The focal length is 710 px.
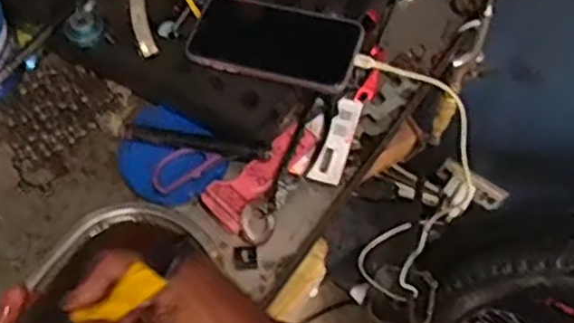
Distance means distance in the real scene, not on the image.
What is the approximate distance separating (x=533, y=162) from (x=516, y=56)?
0.190 meters

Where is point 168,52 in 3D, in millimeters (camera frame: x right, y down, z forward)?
(-111, -103, 656)

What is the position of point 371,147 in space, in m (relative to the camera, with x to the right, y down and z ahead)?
(0.078, -0.013, 0.672)

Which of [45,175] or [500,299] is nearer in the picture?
[45,175]

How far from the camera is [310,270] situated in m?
1.046

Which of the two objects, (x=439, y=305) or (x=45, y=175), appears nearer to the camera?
(x=45, y=175)

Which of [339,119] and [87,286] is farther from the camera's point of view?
[339,119]

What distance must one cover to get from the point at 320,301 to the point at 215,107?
0.872 m

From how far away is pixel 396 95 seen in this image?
706 millimetres

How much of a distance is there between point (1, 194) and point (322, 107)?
1.025ft

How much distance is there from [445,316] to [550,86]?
0.401m

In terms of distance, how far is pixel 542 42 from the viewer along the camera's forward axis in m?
0.967

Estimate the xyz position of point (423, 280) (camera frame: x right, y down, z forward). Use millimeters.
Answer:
(211, 187, 1131)

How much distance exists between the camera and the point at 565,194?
1.118m

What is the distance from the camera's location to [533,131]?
1072 millimetres

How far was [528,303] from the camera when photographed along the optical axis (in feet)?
3.427

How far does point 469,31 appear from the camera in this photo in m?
0.727

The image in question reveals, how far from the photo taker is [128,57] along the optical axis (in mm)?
659

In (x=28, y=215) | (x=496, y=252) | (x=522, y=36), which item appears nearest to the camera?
(x=28, y=215)

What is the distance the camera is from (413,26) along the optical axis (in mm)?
746

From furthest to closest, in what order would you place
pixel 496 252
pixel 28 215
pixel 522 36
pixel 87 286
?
pixel 496 252 → pixel 522 36 → pixel 28 215 → pixel 87 286

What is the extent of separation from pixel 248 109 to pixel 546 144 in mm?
603

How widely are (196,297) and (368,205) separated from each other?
0.818 meters
